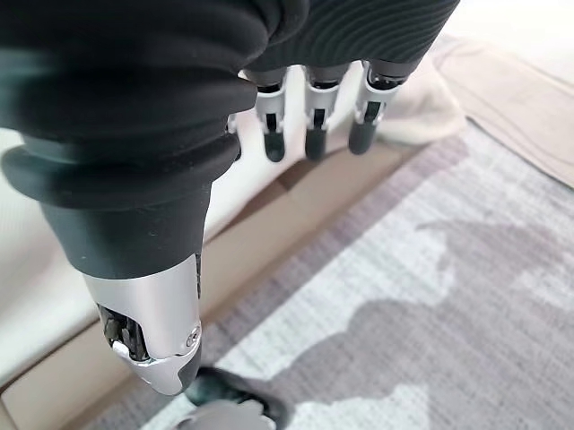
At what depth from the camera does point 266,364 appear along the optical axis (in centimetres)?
55.5

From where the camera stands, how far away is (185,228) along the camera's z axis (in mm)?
61

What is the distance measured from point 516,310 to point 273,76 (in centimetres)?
78.4

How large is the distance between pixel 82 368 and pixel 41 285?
0.365 ft

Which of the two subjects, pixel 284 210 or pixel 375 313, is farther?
pixel 375 313

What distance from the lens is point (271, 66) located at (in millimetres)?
109

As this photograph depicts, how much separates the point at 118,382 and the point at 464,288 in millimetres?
699

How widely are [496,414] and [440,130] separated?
54.5 cm

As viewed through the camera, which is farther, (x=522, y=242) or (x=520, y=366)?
(x=522, y=242)

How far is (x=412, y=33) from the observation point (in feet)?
0.313

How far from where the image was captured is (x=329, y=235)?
69.4 centimetres

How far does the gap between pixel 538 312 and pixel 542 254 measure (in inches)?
6.29

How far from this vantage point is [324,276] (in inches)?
25.44

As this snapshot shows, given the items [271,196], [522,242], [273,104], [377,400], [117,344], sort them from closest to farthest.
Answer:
[117,344] < [273,104] < [271,196] < [377,400] < [522,242]

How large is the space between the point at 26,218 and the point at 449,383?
710mm

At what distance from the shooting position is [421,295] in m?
0.641

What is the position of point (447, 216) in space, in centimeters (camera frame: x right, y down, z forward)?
(44.8, -3.0, 74.4)

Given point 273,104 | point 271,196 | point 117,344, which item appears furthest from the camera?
point 271,196

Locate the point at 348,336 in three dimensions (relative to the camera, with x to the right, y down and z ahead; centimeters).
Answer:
(15.1, 22.6, 58.9)

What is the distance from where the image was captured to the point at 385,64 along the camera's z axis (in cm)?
11.2

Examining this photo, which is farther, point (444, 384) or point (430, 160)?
point (430, 160)

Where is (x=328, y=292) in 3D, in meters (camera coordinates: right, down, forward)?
(0.119, 0.144, 0.630)

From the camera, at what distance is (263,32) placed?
0.212ft
